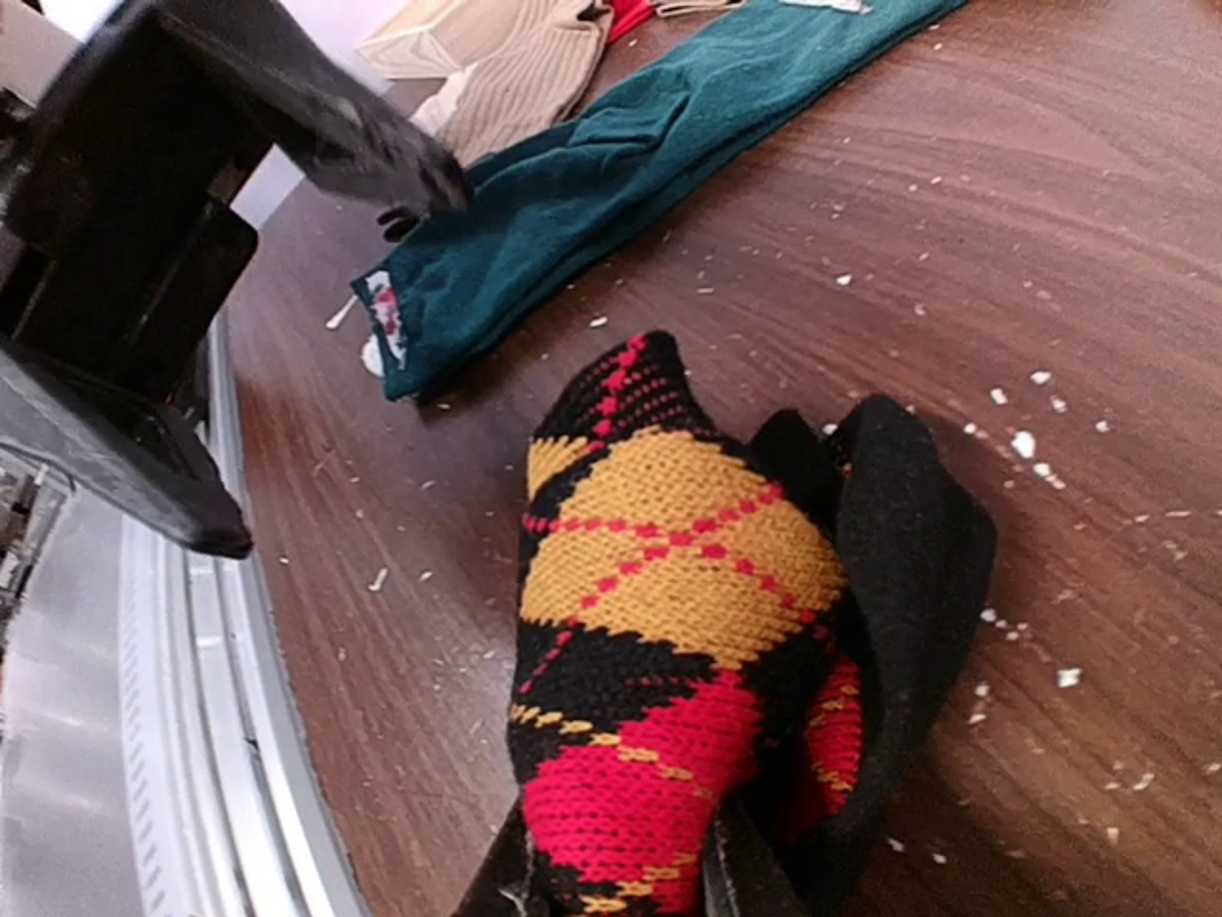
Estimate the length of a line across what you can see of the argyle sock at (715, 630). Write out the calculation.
Physical size ≈ 4.2 cm
Edge pixels: (522, 617), (829, 638)
Size in pixels = √((829 - 522)² + (638 - 617)²) = 308 px
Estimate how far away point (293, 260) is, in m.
0.40
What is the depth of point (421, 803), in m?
0.14
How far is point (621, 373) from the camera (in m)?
0.09
